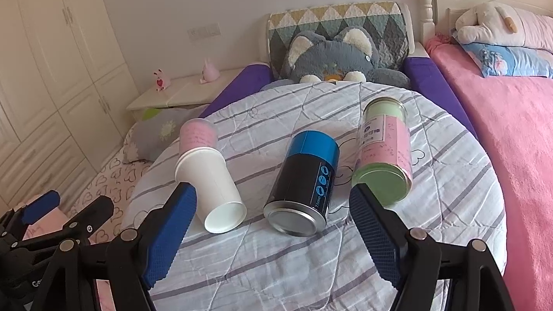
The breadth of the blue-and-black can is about 59 mm.
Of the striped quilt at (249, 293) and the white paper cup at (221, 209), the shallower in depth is the striped quilt.
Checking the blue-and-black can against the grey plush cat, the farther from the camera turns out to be the grey plush cat.
